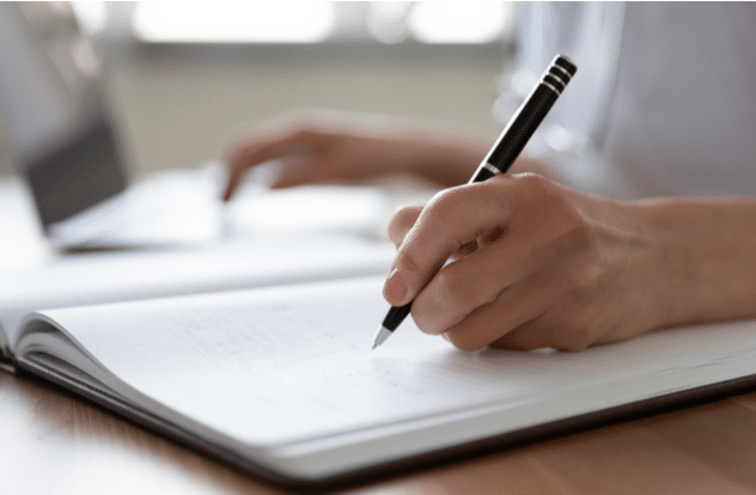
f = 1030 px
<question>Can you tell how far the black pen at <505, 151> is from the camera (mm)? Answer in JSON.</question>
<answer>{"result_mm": 393}</answer>
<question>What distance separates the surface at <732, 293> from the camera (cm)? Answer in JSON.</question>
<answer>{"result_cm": 42.3}</answer>
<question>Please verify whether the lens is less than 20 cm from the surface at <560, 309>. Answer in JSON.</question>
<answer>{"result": false}</answer>
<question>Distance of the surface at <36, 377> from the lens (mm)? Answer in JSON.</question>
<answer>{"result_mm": 384}</answer>
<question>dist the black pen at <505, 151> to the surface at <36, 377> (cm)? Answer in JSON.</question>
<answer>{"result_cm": 19.6}</answer>
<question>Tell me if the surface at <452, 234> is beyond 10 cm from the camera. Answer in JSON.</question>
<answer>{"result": true}</answer>
